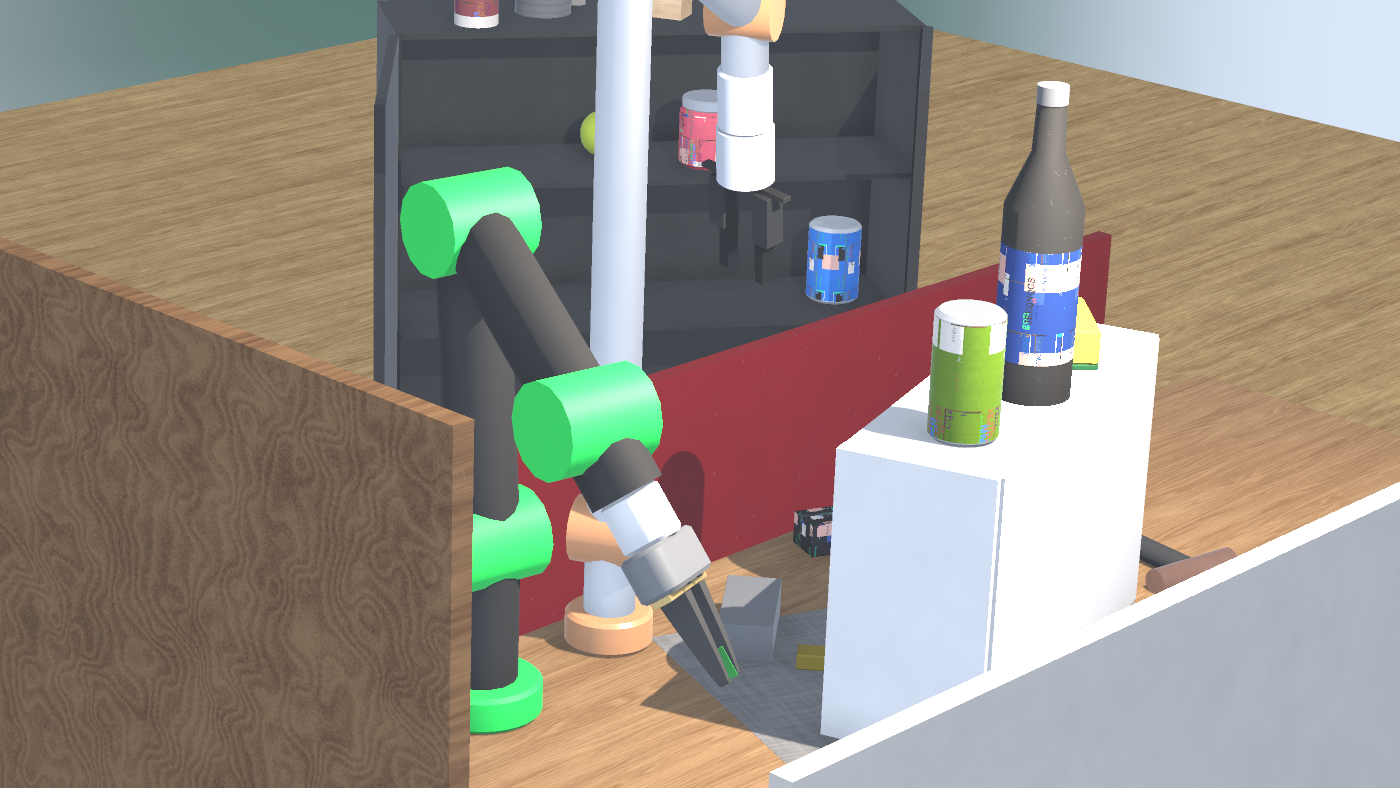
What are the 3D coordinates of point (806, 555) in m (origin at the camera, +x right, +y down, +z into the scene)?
(0.112, 0.171, 3.397)

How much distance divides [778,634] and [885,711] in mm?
268

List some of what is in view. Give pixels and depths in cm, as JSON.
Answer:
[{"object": "block", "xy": [751, 616], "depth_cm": 314.9}]

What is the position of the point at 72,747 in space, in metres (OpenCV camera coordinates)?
(-0.514, 0.290, 2.636)

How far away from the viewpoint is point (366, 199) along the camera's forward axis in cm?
708.4

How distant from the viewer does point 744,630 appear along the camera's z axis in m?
3.129

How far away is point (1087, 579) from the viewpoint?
123.73 inches

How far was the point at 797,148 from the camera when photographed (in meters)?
4.504

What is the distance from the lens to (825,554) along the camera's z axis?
339.7 cm

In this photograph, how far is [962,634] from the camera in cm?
289.8

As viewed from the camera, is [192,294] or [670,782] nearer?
[670,782]

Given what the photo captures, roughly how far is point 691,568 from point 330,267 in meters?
4.024

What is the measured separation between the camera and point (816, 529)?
133.15 inches

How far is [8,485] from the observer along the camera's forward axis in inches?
102.86

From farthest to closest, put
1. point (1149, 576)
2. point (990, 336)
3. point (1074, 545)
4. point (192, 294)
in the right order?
1. point (192, 294)
2. point (1149, 576)
3. point (1074, 545)
4. point (990, 336)

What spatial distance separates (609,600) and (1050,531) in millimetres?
442

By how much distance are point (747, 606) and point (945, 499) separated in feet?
1.214

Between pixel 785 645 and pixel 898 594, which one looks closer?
pixel 898 594
